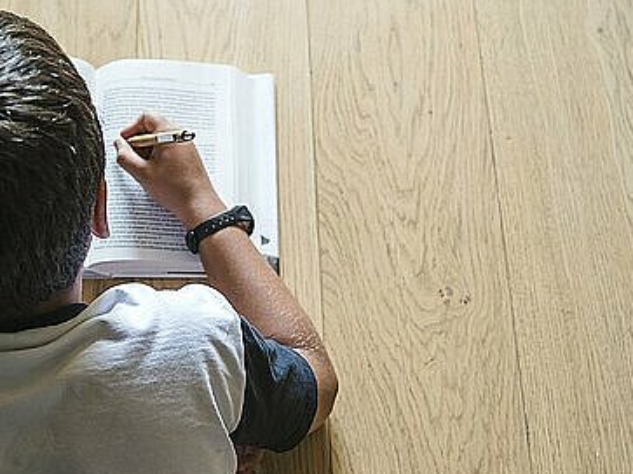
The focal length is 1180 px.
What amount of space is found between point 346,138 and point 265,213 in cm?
13

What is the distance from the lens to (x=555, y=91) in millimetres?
1297

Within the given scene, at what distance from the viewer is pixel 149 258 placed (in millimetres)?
1122

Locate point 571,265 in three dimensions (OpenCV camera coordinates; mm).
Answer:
(256, 29, 1209)

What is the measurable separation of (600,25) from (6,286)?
2.71ft

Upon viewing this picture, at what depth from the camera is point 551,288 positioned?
1.20 m

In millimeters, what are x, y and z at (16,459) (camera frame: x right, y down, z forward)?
(-190, 141, 740)

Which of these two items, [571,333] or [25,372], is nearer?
[25,372]

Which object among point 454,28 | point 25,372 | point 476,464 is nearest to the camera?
point 25,372

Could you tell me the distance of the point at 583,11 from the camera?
4.41ft

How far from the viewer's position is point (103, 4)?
4.27 feet

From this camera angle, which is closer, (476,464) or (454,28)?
(476,464)

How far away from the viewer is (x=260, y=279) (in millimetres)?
1077

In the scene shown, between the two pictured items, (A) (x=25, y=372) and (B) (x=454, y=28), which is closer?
(A) (x=25, y=372)

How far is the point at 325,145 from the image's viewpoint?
124cm

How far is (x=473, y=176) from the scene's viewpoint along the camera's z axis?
1245 mm

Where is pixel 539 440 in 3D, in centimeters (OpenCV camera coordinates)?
(21, 19, 113)

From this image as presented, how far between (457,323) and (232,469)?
1.33 feet

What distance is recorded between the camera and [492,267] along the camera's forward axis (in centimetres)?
120

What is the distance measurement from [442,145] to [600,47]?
0.22 m

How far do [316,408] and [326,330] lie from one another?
0.16 meters

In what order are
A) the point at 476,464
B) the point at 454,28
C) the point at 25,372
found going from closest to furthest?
the point at 25,372 → the point at 476,464 → the point at 454,28

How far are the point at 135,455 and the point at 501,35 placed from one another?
0.74m
